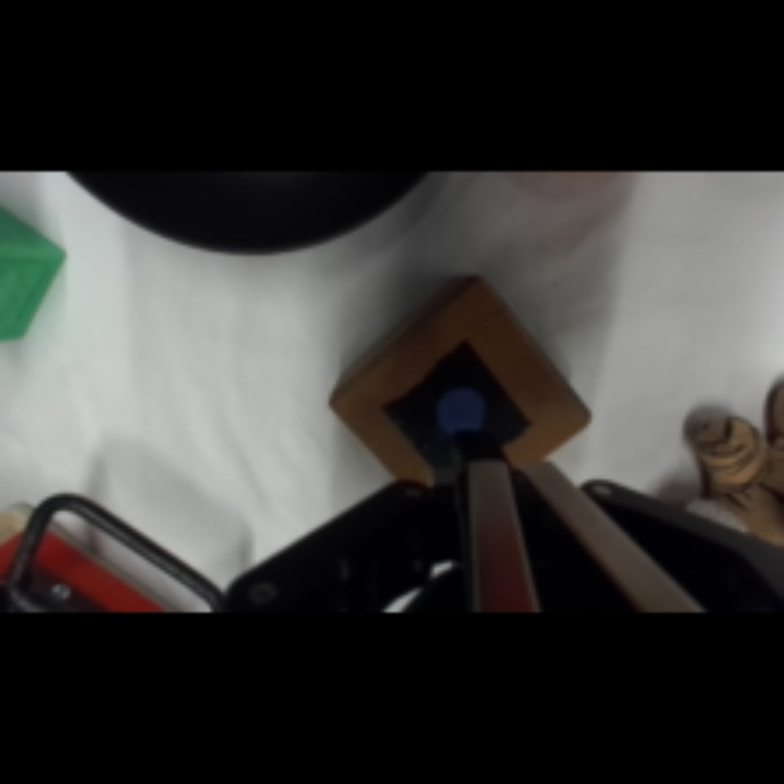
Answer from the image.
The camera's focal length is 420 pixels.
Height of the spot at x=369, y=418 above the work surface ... 40mm
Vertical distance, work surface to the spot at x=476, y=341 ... 39mm
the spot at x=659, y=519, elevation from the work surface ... 139mm
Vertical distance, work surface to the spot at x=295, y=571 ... 148mm
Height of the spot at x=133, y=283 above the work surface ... 0mm
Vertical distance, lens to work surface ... 224mm
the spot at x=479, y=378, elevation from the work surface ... 40mm
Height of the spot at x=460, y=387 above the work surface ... 40mm
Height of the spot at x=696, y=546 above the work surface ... 146mm
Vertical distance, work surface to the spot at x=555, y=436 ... 39mm
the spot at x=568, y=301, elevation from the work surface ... 0mm
